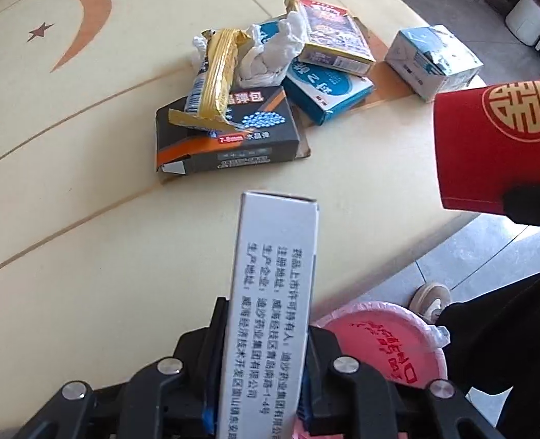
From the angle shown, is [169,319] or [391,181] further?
[391,181]

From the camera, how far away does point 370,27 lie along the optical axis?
0.965 feet

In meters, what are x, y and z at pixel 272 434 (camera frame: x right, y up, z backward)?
(0.001, -0.054, -0.066)

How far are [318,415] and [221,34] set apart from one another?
21.9 cm

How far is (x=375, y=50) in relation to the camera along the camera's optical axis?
27.8 cm

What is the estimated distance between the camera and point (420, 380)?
1.304 ft

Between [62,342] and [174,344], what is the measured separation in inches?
3.07

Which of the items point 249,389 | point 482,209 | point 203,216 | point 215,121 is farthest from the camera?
point 203,216

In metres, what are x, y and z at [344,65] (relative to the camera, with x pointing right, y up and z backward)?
(0.058, 0.119, -0.220)

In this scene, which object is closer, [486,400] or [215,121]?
[215,121]

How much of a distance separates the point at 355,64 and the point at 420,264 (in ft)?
1.975

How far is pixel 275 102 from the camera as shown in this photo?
0.667 ft

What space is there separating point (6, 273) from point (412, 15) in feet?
1.673

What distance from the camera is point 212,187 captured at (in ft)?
0.681

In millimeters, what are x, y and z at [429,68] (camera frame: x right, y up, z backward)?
(141, 133, -230)

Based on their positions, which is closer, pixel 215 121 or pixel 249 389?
pixel 249 389

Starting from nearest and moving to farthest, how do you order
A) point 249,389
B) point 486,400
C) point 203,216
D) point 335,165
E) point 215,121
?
point 249,389, point 215,121, point 203,216, point 335,165, point 486,400

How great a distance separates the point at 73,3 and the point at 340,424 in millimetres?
479

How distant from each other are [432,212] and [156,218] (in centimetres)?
20.0

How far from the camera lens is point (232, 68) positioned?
0.647 feet

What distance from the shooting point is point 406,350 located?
423 mm

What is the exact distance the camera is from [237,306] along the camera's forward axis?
72 millimetres

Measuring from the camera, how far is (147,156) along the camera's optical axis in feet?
0.693
